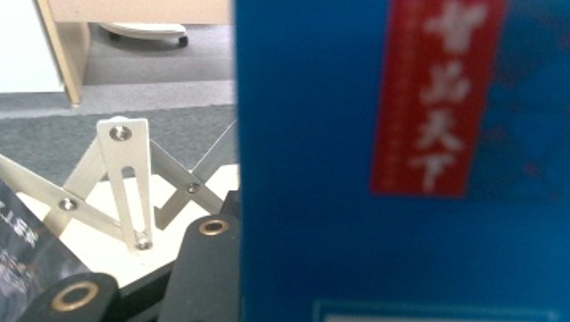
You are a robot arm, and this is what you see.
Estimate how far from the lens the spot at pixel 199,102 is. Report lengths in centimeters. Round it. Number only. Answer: 150
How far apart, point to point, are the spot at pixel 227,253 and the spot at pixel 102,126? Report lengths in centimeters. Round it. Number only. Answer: 13
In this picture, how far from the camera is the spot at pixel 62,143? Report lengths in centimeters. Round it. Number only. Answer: 121
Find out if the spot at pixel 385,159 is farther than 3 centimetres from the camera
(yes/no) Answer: Yes.
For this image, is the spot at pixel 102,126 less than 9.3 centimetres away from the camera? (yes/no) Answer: No.
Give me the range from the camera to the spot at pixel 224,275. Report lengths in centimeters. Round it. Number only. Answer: 7
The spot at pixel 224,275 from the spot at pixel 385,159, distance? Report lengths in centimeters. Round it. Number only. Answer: 4
